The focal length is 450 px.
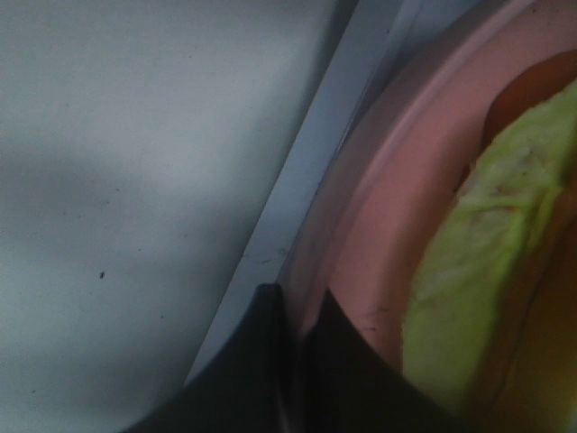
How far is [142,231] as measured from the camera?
0.613 ft

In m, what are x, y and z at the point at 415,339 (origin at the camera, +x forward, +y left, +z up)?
(0.128, -0.036, -0.040)

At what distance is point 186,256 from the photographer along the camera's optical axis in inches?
7.85

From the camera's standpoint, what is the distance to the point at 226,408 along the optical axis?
6.5 cm

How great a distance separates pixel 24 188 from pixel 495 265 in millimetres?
157

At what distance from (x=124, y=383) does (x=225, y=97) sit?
0.132m

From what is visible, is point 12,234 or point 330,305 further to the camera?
point 12,234

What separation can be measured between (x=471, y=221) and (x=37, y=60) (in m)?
0.149

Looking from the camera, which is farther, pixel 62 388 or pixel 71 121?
pixel 62 388

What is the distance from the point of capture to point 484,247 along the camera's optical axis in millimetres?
125

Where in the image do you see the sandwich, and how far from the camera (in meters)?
(477, 234), 0.125 meters

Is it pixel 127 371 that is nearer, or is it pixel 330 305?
pixel 330 305

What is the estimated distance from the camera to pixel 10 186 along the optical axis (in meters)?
0.159

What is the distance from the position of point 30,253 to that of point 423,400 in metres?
0.152

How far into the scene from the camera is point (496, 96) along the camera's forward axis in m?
0.120

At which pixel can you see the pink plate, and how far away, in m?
(361, 253), 0.122 m

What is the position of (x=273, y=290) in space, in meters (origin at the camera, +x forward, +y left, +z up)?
(0.110, 0.004, -0.022)

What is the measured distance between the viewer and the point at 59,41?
15.7cm

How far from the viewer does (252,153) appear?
0.668 ft
